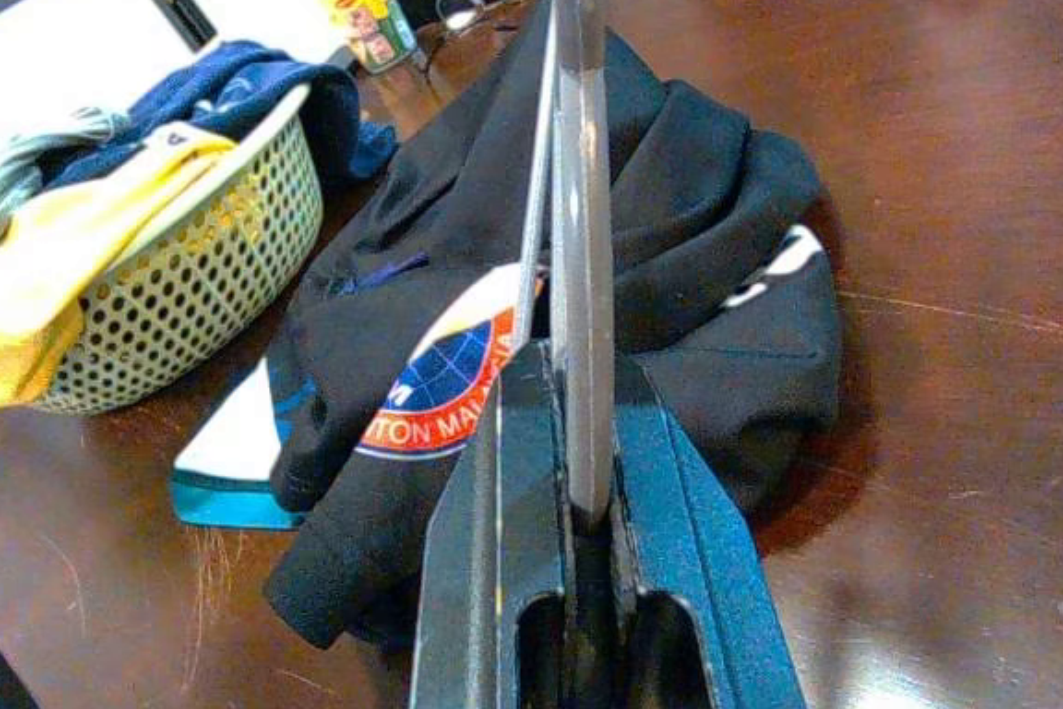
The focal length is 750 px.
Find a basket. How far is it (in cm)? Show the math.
Location: (233, 240)
Endpoints: (60, 412), (310, 161)
Size in pixels = sqrt((310 - 60)^2 + (412 - 161)^2) = 354 px
Actual size: about 19.6 cm
Distance = focal length * actual size / size in pixels = 750 * 19.6 / 354 = 41.5 cm
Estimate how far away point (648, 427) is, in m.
0.082
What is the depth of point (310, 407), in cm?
25.0
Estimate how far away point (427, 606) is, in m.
0.068
